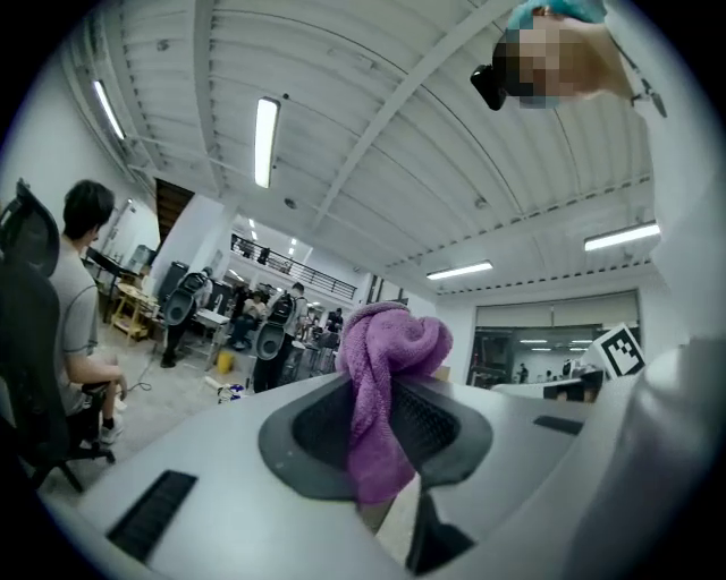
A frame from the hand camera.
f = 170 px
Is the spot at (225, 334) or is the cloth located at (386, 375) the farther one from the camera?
the spot at (225, 334)
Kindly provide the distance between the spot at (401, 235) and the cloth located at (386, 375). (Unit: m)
2.81 m
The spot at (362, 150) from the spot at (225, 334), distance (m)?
3.41 m
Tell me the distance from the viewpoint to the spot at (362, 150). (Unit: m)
1.31 m
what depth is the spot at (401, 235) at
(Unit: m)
2.69 m
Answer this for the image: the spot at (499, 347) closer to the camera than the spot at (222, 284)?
no
